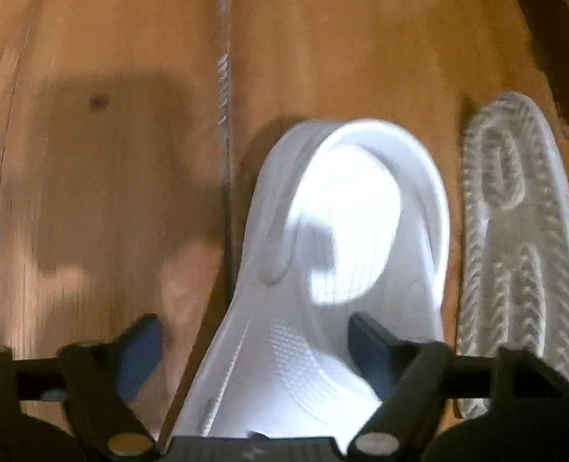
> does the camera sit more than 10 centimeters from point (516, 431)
no
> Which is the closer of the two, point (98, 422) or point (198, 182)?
point (98, 422)
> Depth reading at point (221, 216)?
24.5 centimeters
